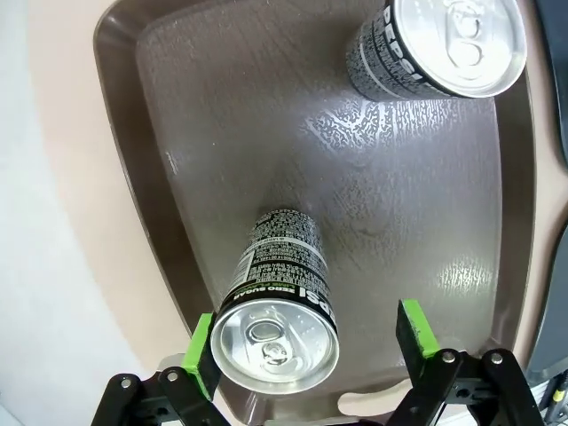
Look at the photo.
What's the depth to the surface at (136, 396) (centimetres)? approximately 8.2 cm
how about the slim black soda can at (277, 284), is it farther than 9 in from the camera no
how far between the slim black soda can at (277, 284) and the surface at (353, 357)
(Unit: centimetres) approximately 19.3 cm
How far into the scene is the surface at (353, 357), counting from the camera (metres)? approximately 0.279 m
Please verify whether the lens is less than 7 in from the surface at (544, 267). no
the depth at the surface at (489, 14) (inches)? approximately 3.0 in
